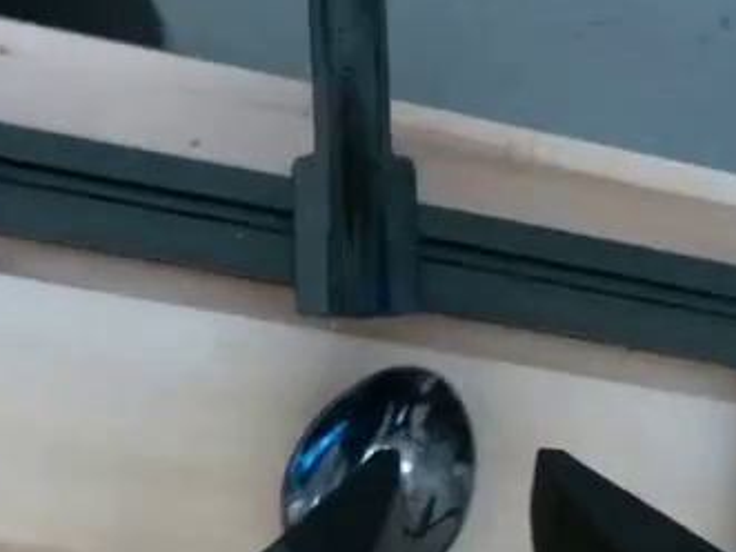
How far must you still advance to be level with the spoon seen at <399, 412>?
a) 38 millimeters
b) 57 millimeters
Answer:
a) 38 millimeters
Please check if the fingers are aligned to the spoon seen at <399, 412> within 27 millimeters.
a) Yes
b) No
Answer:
a) Yes
